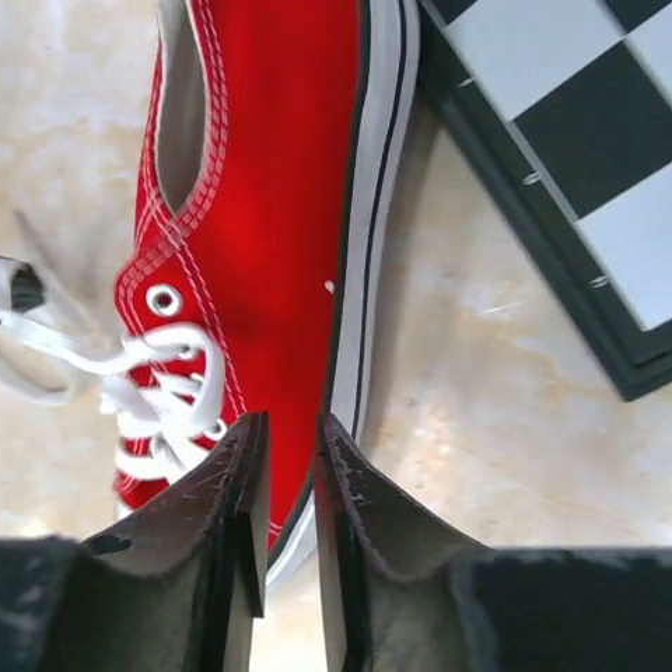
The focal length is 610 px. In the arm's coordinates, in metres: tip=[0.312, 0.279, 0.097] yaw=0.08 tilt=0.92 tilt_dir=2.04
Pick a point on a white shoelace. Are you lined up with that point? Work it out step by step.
White shoelace: at (161, 419)
Where the gripper would land if lowered straight down: (390, 388)
Gap right in the picture ≈ -0.058 m
Gap up in the picture ≈ -0.007 m
Picture right, in the arm's axes = (cos(yaw), sin(yaw)) = (cos(0.08), sin(0.08)) = (0.997, 0.080)
Picture up, in the arm's axes = (-sin(yaw), cos(yaw)) = (-0.080, 0.997)
Move = gap right × picture right + gap up × picture up = -0.058 × (0.997, 0.080) + (-0.007) × (-0.080, 0.997) = (-0.057, -0.012) m
New position = tip + move = (0.312, 0.279) + (-0.057, -0.012) = (0.255, 0.267) m
Distance to move = √((-0.057)² + (-0.012)²) = 0.058 m
Lined up (within 0.02 m)? 0.058 ≥ 0.02, so no
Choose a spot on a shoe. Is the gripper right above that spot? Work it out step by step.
Shoe: at (284, 76)
Where the gripper would land if lowered straight down: (390, 388)
Gap right in the picture ≈ -0.008 m
Gap up in the picture ≈ 0.089 m
Picture right, in the arm's axes = (cos(yaw), sin(yaw)) = (cos(0.08), sin(0.08)) = (0.997, 0.080)
Picture up, in the arm's axes = (-sin(yaw), cos(yaw)) = (-0.080, 0.997)
Move = gap right × picture right + gap up × picture up = -0.008 × (0.997, 0.080) + 0.089 × (-0.080, 0.997) = (-0.015, 0.088) m
New position = tip + move = (0.312, 0.279) + (-0.015, 0.088) = (0.297, 0.367) m
Distance to move = √((-0.015)² + 0.088²) = 0.089 m
Lined up (within 0.02 m)? 0.089 ≥ 0.02, so no
